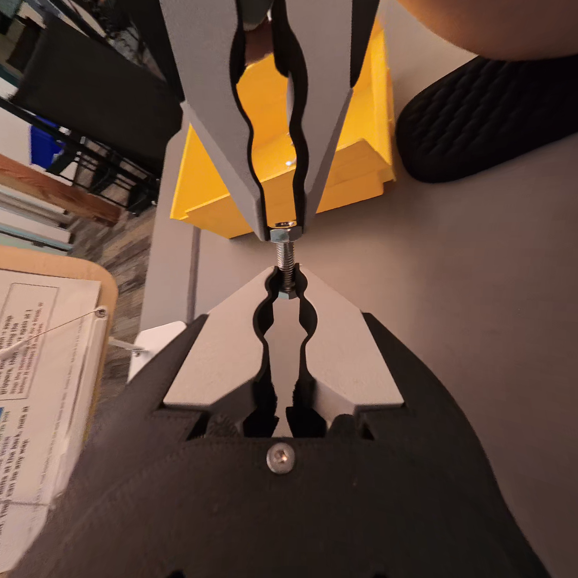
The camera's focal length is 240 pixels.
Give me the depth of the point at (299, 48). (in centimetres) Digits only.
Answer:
9.0
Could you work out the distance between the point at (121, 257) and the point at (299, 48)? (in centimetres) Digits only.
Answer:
284.5
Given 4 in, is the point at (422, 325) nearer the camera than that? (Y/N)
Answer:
N
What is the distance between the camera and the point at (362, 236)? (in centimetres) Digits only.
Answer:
29.6
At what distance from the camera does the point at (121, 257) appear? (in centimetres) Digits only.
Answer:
239.1
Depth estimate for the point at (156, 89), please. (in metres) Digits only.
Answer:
0.906
